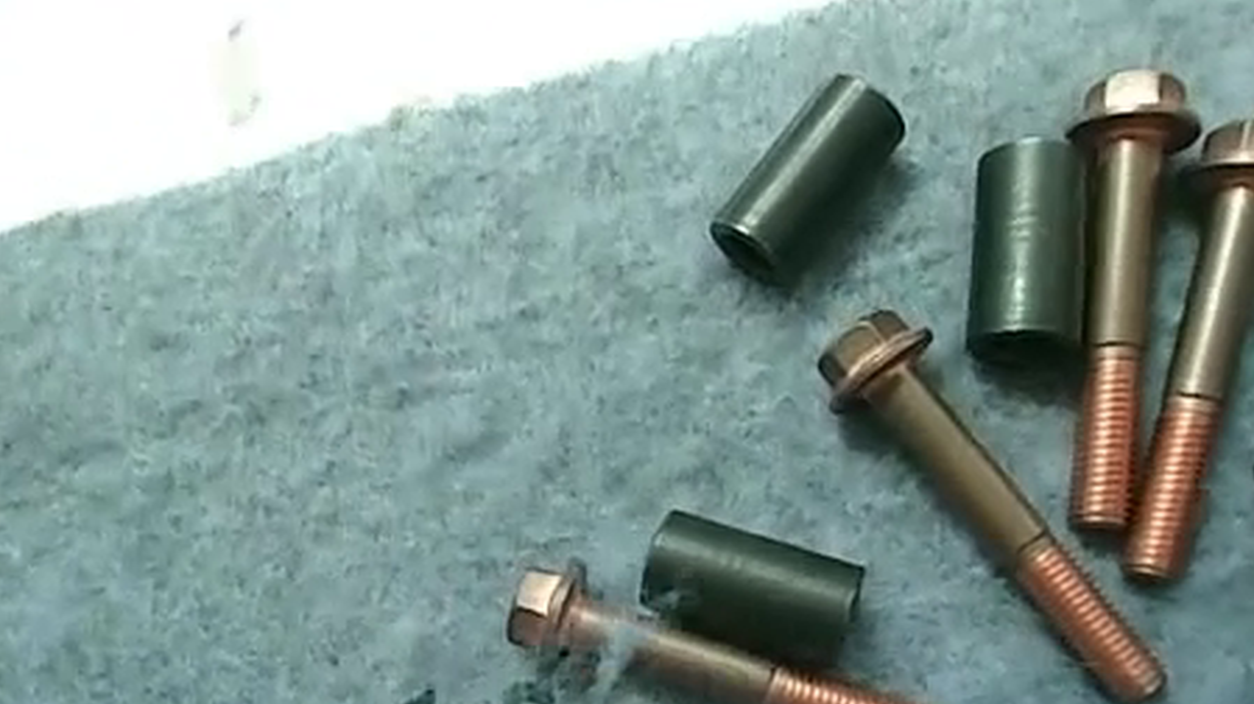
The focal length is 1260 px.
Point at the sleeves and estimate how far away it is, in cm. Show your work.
Location: (811, 180)
Edges: (768, 146), (854, 214)
Size in the image = √((854 − 768)² + (214 − 146)²) = 110 px
Actual size ≈ 1.9 cm
Depth = focal length × actual size ÷ size in the image = 1260 × 1.9 ÷ 110 = 21.8 cm
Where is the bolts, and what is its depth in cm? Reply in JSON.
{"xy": [735, 666], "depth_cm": 21.1}
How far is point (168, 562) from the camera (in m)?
0.251
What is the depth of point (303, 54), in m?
0.267
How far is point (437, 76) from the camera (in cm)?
25.8
